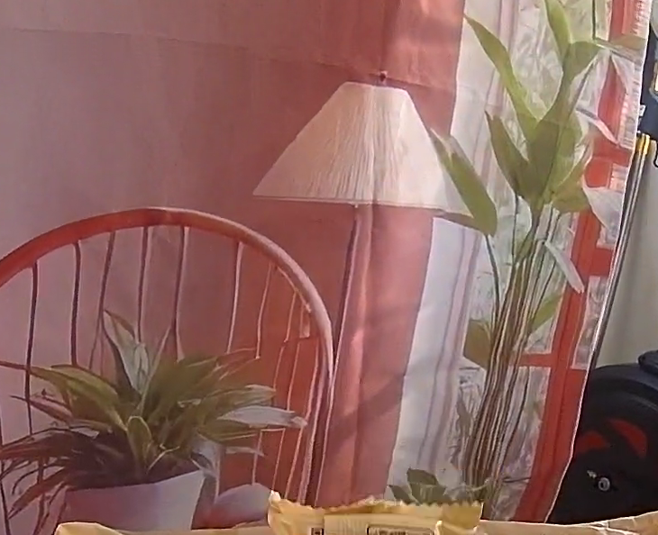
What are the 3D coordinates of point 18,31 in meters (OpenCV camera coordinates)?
(-0.231, -0.187, 0.451)

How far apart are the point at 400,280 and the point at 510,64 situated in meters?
0.289

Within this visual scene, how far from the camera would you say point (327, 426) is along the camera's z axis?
72.0 cm

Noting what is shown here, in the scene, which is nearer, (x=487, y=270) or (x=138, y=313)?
(x=138, y=313)

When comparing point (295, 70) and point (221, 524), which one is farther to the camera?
point (221, 524)

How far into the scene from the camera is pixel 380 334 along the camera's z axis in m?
0.734

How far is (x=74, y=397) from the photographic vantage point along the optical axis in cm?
54.2

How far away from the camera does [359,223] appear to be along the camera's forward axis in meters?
0.679

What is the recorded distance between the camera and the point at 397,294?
73.3cm

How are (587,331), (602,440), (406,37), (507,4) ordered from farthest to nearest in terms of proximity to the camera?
(602,440) > (587,331) > (507,4) > (406,37)

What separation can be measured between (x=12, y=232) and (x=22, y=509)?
0.808 feet

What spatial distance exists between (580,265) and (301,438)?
1.596 ft

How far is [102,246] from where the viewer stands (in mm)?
530

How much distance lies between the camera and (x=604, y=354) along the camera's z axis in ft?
4.972

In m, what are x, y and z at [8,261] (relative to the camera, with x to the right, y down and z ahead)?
(-0.249, -0.014, 0.486)

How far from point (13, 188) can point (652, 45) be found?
4.927 feet

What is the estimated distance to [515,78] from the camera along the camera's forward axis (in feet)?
2.500

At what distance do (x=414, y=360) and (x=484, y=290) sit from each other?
0.130 m

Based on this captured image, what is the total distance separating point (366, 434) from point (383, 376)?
7.3 centimetres

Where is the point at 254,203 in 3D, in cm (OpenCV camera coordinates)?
(-6.6, -5.9, 60.4)

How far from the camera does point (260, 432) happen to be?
0.664 metres

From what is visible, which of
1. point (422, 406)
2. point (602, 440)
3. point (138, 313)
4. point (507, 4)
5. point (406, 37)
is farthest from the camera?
point (602, 440)

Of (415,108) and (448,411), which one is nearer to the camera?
(415,108)
